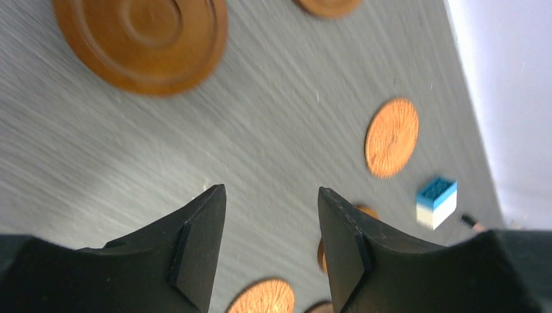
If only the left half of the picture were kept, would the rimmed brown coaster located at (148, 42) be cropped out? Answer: no
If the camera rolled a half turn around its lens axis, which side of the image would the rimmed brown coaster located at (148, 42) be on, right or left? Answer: right
